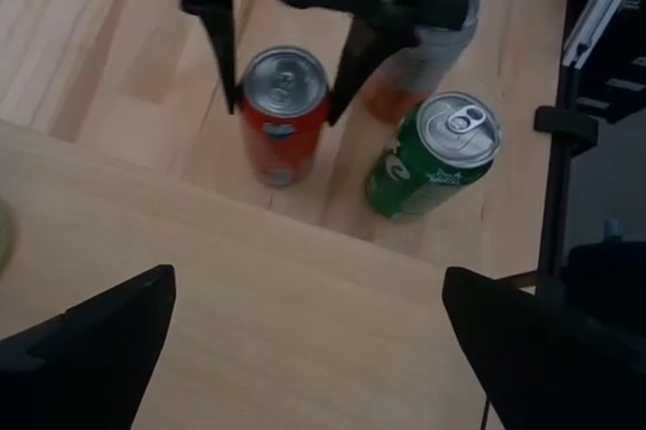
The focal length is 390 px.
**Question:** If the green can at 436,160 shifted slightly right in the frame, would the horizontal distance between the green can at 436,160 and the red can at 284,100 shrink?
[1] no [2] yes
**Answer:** 1

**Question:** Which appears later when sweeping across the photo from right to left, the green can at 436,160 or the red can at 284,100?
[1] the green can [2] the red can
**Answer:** 2

